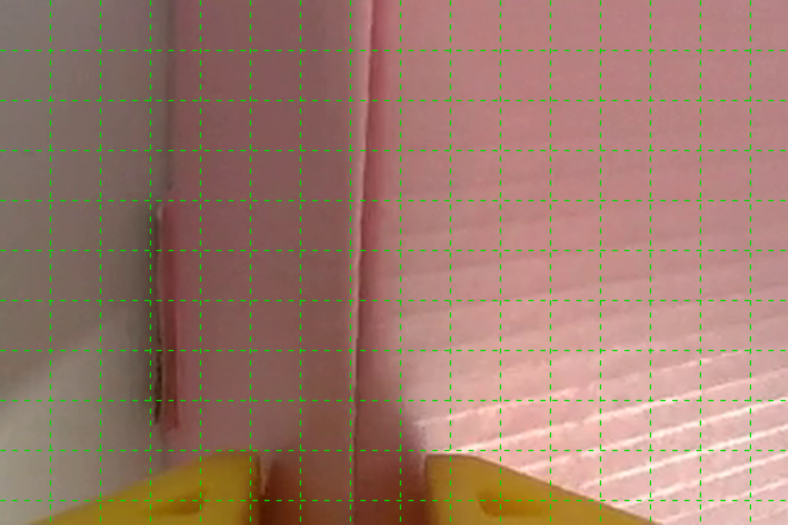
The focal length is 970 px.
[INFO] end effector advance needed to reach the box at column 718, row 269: 0.03m
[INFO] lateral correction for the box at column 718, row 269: 0.04m right
